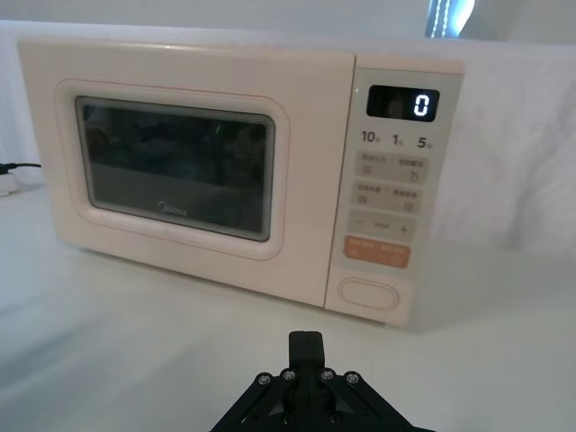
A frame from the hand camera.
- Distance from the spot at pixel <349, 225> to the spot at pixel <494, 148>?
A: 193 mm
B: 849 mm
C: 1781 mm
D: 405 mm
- D
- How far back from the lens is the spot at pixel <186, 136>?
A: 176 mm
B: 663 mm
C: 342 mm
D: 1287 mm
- C
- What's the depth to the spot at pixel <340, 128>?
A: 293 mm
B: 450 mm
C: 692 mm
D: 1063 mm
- A
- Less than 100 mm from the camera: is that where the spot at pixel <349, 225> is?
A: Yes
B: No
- B
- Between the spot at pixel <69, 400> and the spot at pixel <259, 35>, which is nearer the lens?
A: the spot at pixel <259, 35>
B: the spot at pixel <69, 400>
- B
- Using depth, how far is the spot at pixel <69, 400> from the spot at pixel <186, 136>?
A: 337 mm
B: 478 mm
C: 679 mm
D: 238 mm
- D
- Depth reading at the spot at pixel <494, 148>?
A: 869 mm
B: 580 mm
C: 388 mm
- B
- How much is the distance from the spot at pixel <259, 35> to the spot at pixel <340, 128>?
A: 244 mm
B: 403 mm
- B
